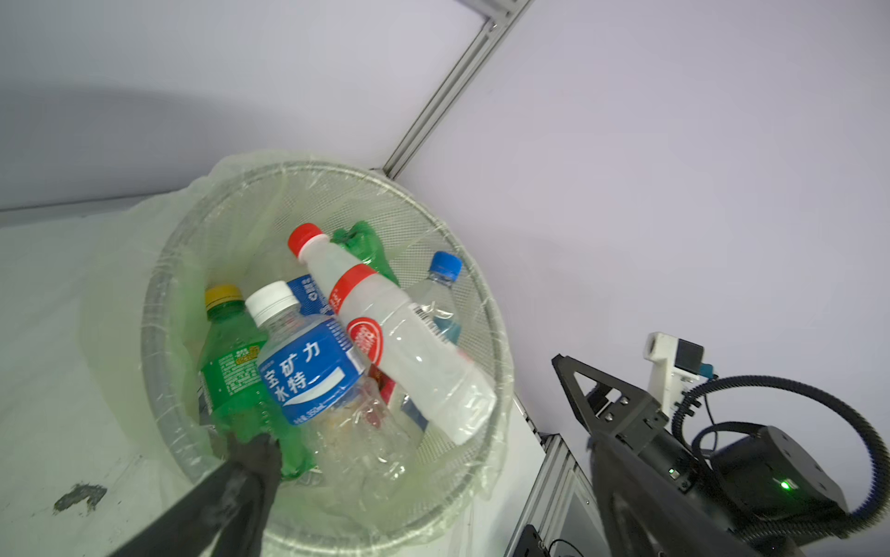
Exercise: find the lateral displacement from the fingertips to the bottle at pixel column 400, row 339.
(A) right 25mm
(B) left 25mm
(B) left 25mm
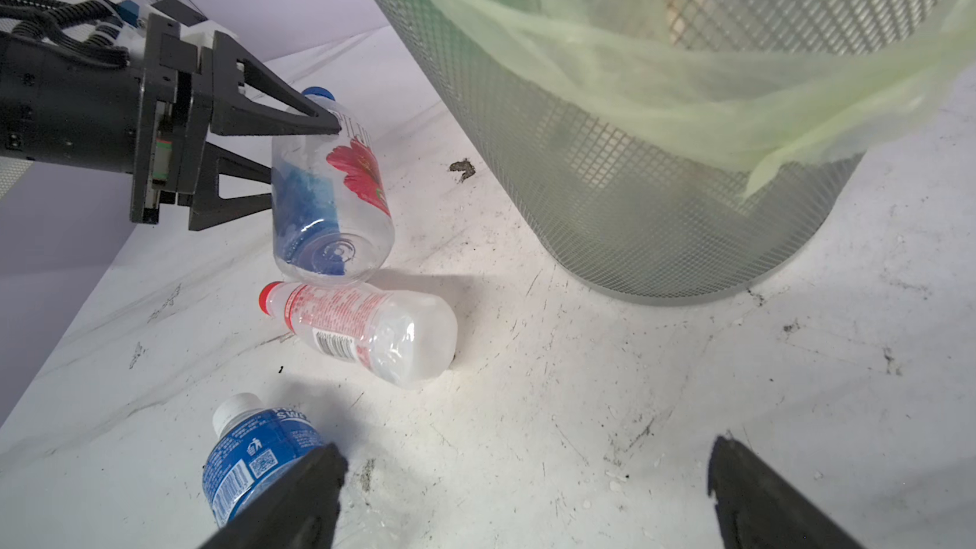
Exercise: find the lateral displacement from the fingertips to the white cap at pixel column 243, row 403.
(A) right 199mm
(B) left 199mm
(B) left 199mm
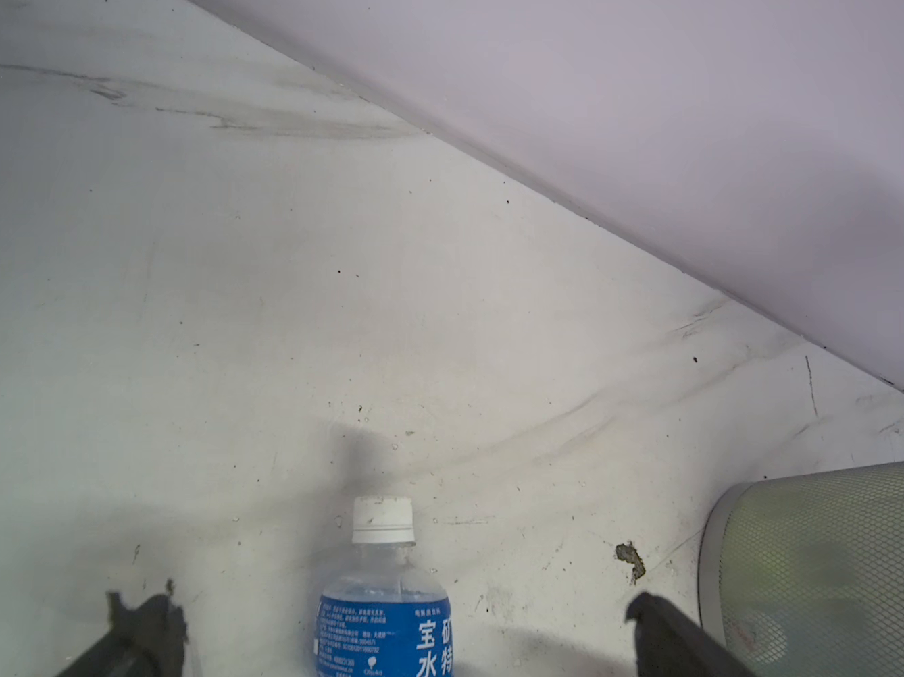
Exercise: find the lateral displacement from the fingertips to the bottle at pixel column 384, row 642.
Left 12mm.
